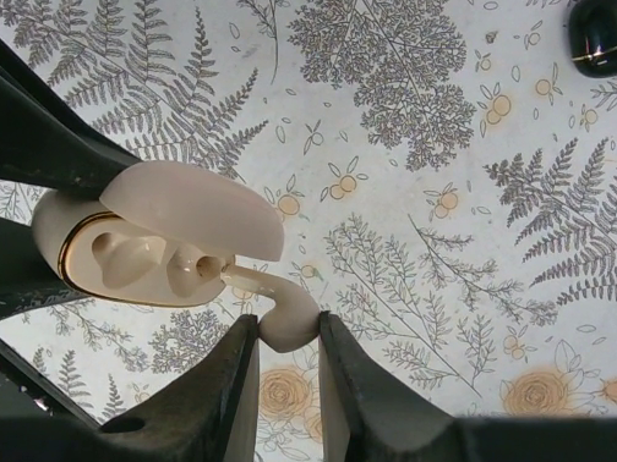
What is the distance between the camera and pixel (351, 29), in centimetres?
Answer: Roughly 29.0 centimetres from the viewpoint.
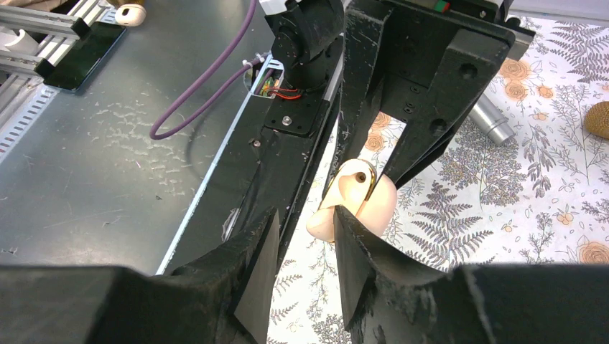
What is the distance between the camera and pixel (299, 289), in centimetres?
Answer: Roughly 36.0 centimetres from the viewpoint.
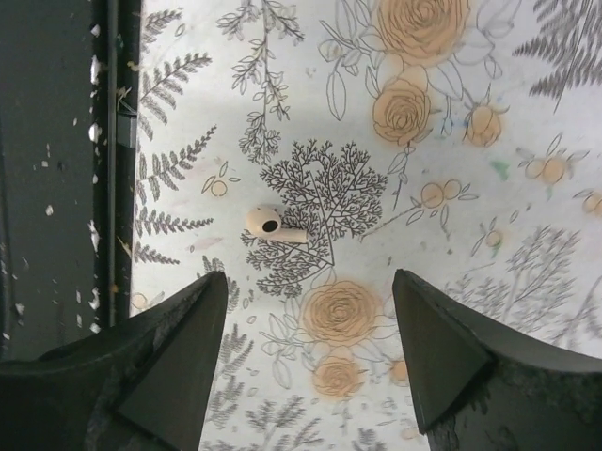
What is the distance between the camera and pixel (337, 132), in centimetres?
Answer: Roughly 18.4 centimetres from the viewpoint.
